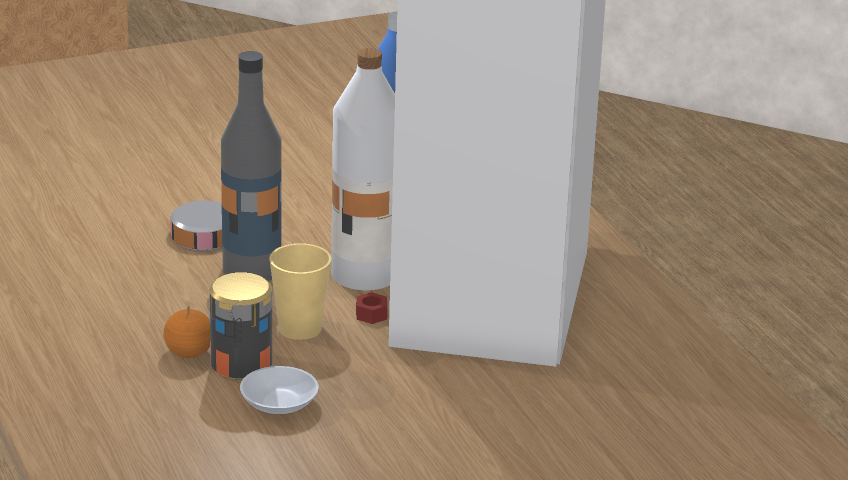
<question>Quick one: depth of the point at x=520, y=305? Roughly is fine.</question>
<answer>2.7 metres.</answer>
<question>The bowl at pixel x=279, y=389 — depth? Roughly is fine.</question>
<answer>2.7 metres.</answer>
<question>i need the depth for the can at pixel x=198, y=225
Roughly is fine.</question>
<answer>3.0 metres.</answer>
<question>what depth is the cup at pixel x=300, y=288 at
Roughly is fine.</question>
<answer>2.7 metres.</answer>
<question>Can you tell how far the point at x=409, y=199 is from the camera? Roughly is fine.</question>
<answer>2.7 metres.</answer>
